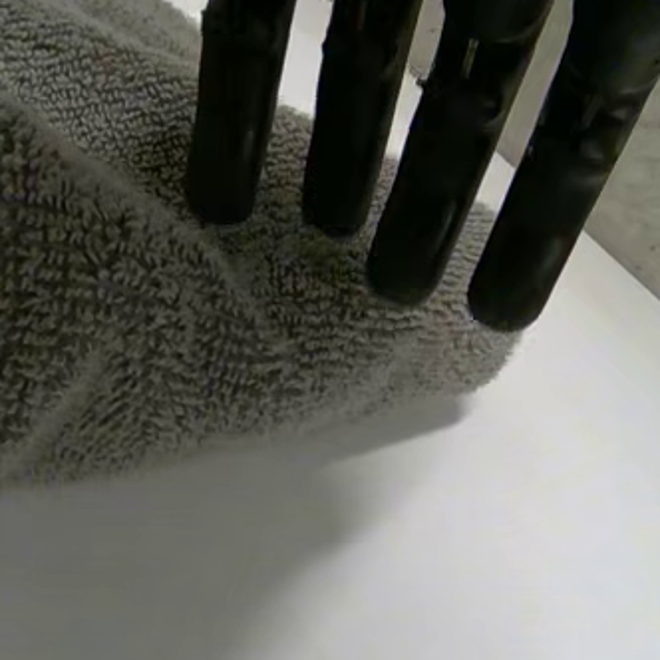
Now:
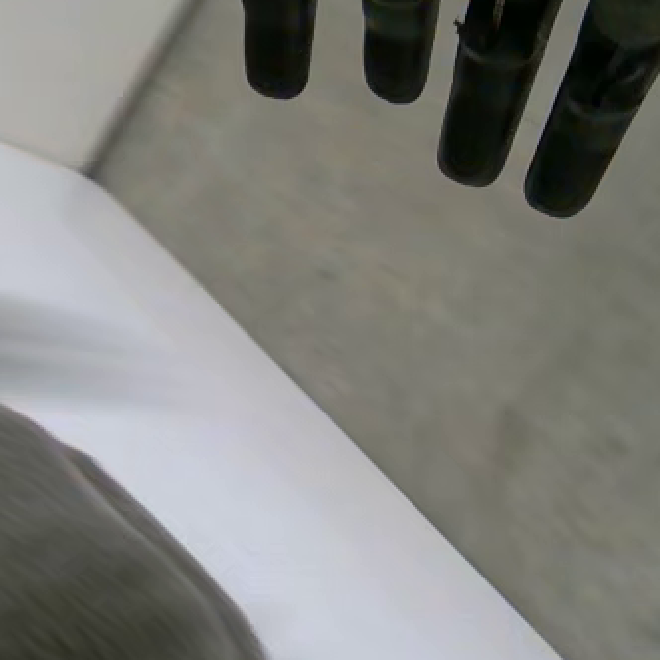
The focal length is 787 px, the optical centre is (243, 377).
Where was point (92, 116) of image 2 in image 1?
out of view
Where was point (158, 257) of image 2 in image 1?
out of view
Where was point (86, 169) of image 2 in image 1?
out of view
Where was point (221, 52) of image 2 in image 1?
out of view
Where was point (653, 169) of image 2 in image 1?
out of view
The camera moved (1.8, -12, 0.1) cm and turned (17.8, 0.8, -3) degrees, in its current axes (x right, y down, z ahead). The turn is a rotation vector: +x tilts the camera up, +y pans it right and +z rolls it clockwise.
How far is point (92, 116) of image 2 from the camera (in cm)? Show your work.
Same point in image 1: out of view, so can't triangulate
Depth by eye ≈ 92.6 cm
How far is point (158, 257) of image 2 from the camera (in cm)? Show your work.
Same point in image 1: out of view, so can't triangulate
Depth by eye ≈ 85.8 cm
